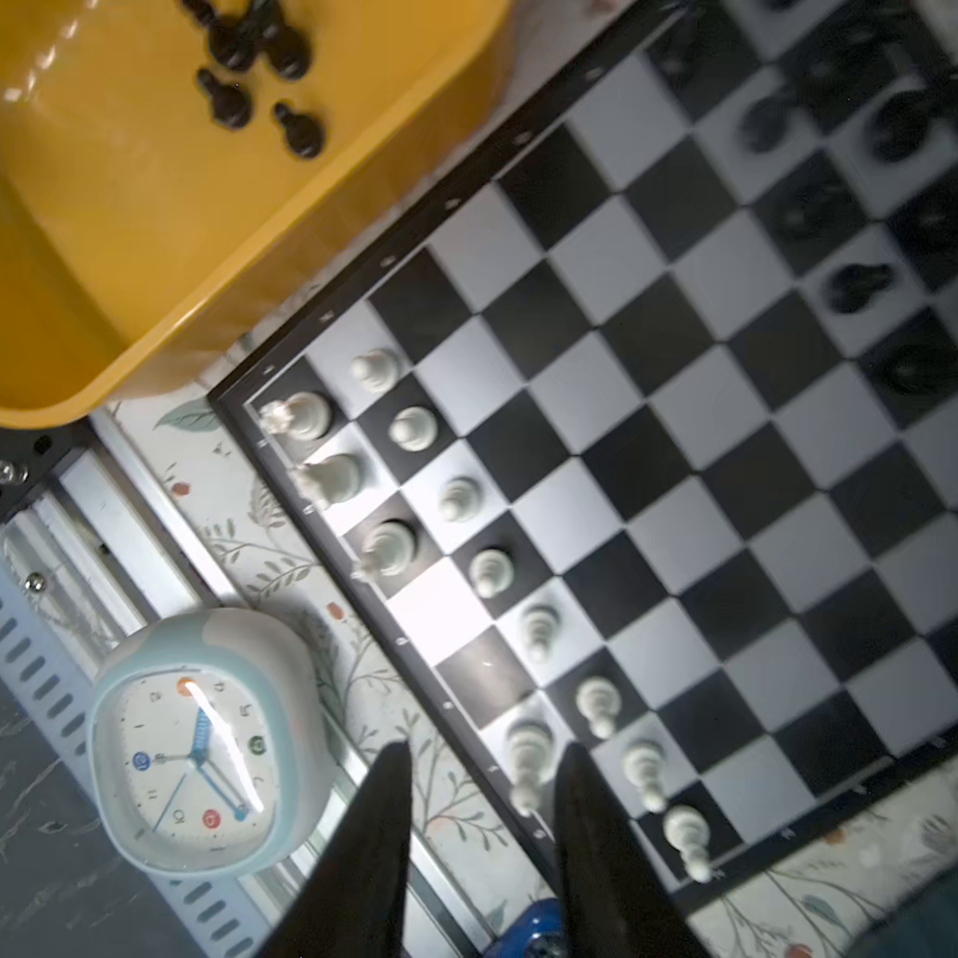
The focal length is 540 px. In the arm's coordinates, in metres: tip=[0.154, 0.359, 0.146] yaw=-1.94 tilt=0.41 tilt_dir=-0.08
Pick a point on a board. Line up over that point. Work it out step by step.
Board: pixel (744, 497)
Where the gripper would land: (519, 579)
Error right in the picture ≈ 0.084 m
Error up in the picture ≈ 0.032 m
Picture right, in the arm's axes = (cos(yaw), sin(yaw)) = (cos(-1.94), sin(-1.94)) = (-0.361, -0.933)
Picture up, in the arm's axes = (-sin(yaw), cos(yaw)) = (0.933, -0.361)
Move = error right × picture right + error up × picture up = 0.084 × (-0.361, -0.933) + 0.032 × (0.933, -0.361) = (0.000, -0.090) m
New position = tip + move = (0.154, 0.359) + (0.000, -0.090) = (0.154, 0.269) m
Length of the move = √(0.000² + (-0.090)²) = 0.090 m
Lined up before the move (within 0.02 m)? 0.090 ≥ 0.02, so no
